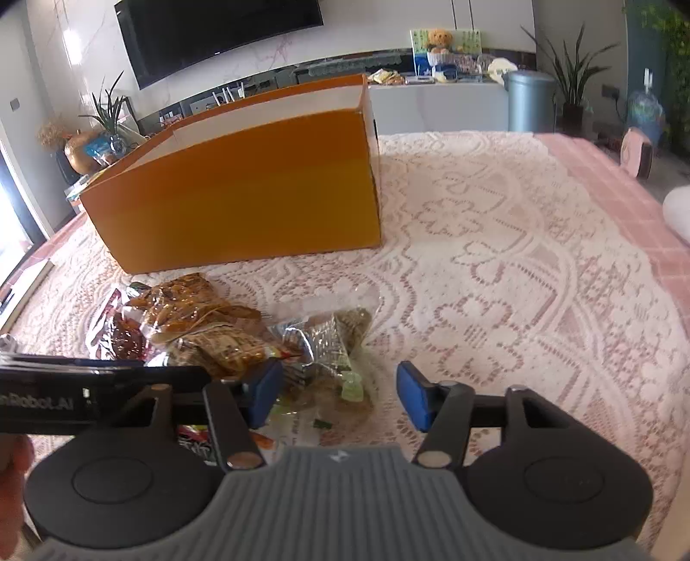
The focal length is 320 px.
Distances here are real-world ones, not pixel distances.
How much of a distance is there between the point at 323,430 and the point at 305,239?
6.11 inches

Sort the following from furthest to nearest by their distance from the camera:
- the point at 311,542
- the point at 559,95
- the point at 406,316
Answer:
the point at 559,95 > the point at 406,316 > the point at 311,542

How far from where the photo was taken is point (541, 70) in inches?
50.94

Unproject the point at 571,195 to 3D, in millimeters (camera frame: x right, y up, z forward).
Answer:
(251, 104, 278)

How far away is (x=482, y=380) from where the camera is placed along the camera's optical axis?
163mm

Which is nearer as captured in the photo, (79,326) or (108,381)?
(108,381)

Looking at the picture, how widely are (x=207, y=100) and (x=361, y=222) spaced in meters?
1.945

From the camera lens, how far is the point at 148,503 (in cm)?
4.1

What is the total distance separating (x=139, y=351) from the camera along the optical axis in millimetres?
215

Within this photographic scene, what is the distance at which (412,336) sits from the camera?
195 mm

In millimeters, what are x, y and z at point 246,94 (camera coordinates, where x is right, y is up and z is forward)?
(-566, 1150, 1579)

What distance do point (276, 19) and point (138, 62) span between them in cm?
90.4

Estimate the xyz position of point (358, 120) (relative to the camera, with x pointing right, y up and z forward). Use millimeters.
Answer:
(10, 110, 189)

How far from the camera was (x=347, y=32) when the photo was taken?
51.86 inches

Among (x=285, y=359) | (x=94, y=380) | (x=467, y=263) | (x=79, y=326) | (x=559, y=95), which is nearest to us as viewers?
(x=94, y=380)

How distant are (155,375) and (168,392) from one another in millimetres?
43

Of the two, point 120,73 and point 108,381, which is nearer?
point 108,381

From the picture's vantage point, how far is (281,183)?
22.5 cm

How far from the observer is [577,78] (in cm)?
112.1

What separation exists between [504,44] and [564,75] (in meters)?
0.383

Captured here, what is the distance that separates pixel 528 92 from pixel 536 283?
1.411m

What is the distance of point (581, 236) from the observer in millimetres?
229
